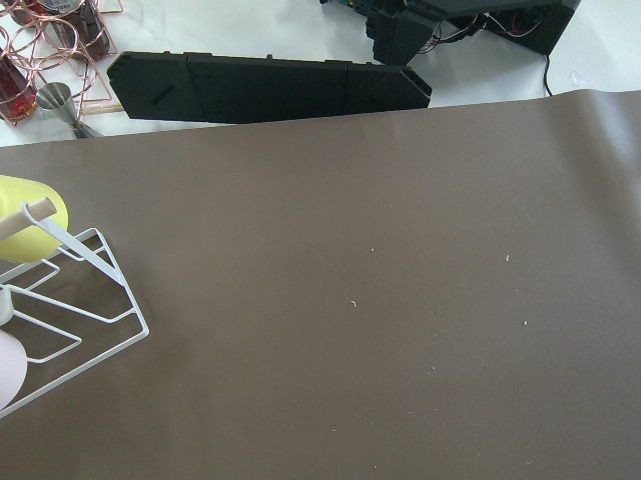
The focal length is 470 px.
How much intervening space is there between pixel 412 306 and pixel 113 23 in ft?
2.107

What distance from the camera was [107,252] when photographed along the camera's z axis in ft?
1.603

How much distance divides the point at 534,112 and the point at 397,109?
0.552 ft

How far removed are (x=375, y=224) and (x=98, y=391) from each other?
0.327 m

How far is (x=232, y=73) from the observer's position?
0.543 m

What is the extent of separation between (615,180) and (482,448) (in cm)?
34.8

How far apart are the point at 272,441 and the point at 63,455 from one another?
192 mm

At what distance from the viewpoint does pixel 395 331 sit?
476mm

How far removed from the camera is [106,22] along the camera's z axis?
2.412ft

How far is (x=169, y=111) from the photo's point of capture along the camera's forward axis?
2.021 ft

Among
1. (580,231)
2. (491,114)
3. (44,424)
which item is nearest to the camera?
(44,424)

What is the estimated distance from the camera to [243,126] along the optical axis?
55.8 cm

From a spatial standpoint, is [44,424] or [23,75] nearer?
[44,424]

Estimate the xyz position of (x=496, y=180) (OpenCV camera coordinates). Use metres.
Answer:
(0.204, -0.072, 0.542)

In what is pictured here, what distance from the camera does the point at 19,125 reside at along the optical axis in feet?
2.167

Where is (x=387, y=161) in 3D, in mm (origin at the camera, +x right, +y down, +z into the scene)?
(78, -95, 547)

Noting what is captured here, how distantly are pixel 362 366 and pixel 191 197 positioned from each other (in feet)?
0.860

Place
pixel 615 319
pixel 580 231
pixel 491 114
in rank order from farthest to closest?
1. pixel 491 114
2. pixel 580 231
3. pixel 615 319

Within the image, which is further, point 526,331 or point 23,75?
point 23,75

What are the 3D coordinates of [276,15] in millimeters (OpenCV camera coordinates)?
(-71, -366, 750)

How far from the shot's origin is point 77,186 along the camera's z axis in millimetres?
525

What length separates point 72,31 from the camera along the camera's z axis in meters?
0.642

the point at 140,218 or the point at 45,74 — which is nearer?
the point at 140,218
